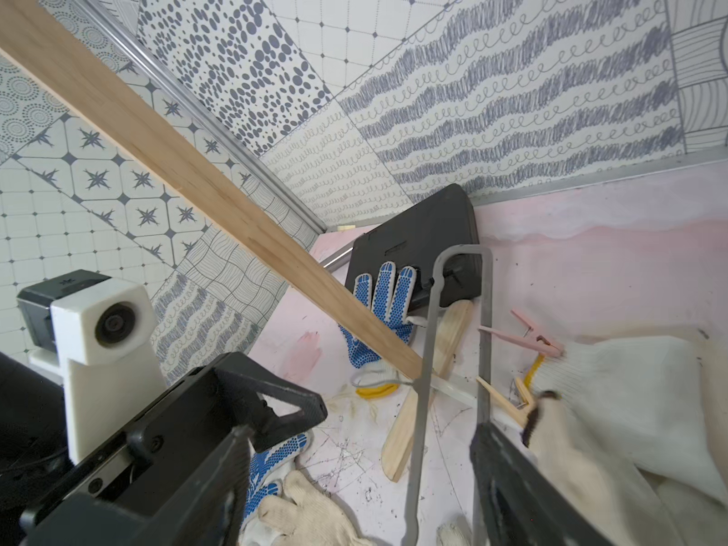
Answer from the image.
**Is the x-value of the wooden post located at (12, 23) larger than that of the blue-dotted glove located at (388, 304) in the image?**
no

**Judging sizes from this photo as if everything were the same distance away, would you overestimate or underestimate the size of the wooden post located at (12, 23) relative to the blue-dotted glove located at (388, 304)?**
overestimate

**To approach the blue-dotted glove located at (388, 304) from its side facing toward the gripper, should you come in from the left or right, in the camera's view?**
left

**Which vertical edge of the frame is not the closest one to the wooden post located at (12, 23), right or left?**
right

